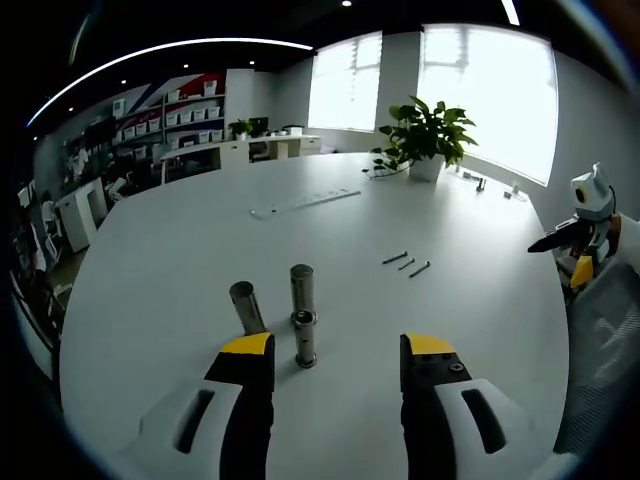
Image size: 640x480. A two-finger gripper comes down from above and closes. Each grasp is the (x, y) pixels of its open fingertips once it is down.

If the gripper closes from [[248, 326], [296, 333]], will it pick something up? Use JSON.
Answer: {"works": false, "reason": "finger_hits_object"}

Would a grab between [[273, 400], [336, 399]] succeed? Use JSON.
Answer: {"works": false, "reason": "misses"}

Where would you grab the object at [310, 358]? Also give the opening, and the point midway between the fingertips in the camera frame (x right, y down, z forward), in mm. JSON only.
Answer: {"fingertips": [[282, 342], [327, 340]], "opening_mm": 35, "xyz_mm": [-23, 76, 151]}

